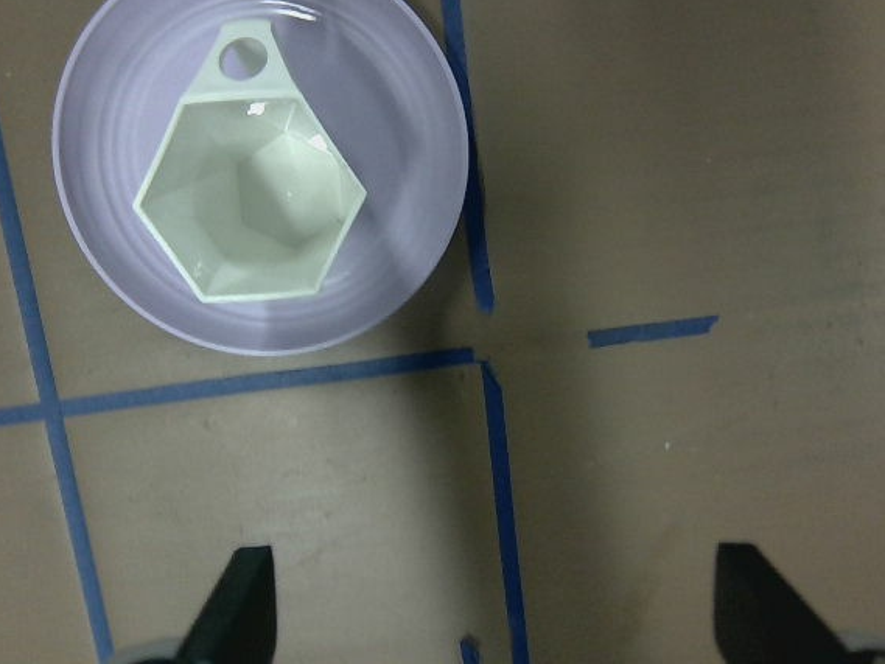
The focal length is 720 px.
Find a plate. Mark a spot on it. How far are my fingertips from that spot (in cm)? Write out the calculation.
Where the fingertips would meet: pixel (498, 552), depth ≈ 16.0 cm
Plate: pixel (367, 66), depth ≈ 36.4 cm
Ahead = object depth − fingertip depth = 36.4 − 16.0 = 20.4 cm
Right of the fingertips ≈ -5.0 cm
Down from the fingertips ≈ -17.2 cm
Straight-line distance = √(ahead² + right² + down²) = √(20.4² + (-5.0)² + (-17.2)²) = 27.1 cm
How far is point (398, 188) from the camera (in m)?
0.376
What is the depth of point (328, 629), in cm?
42.5
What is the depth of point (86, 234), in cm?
35.5
